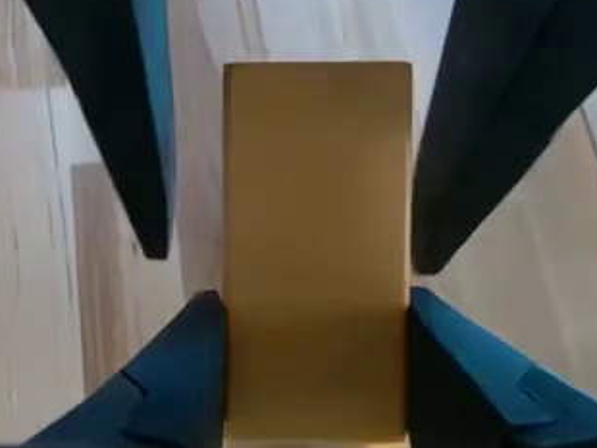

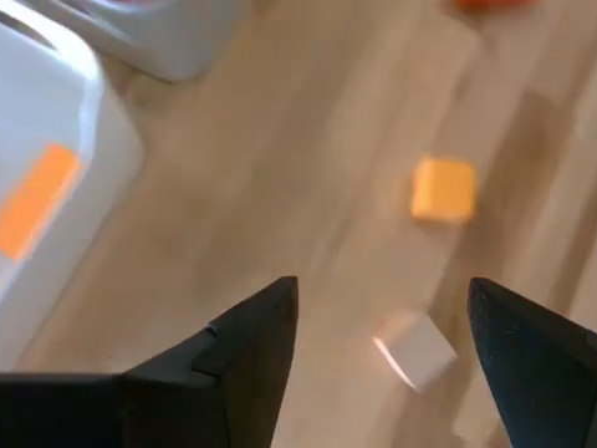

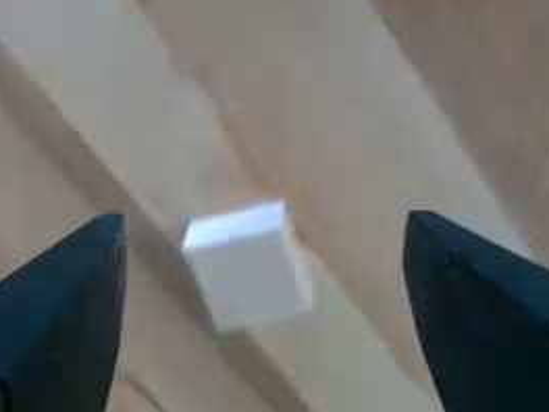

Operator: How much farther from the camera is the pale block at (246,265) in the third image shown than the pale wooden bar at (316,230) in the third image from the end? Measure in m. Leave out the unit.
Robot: 0.113
